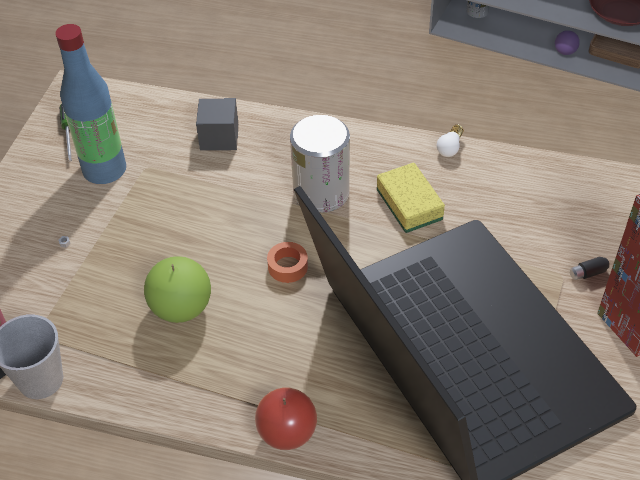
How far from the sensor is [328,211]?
4.232 feet

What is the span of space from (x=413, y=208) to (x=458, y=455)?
379 mm

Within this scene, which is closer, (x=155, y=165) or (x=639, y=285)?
(x=639, y=285)

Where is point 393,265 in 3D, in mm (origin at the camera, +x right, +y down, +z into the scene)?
(90, 31, 1222)

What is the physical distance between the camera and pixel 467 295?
3.906 ft

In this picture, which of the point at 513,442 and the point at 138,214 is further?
the point at 138,214

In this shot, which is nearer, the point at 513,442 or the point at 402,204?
the point at 513,442

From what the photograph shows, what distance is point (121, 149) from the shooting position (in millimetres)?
1328

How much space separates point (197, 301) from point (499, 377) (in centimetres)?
35.2

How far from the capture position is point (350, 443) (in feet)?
3.556

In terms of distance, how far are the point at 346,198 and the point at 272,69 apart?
1522 mm

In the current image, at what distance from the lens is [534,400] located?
1.097 meters

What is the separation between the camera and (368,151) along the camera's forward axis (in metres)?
1.368

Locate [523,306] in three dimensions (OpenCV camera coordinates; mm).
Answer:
(240, 78, 1179)

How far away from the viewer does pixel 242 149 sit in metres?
1.375

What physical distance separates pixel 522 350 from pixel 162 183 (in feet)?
1.714

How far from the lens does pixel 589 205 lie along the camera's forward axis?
1297 mm
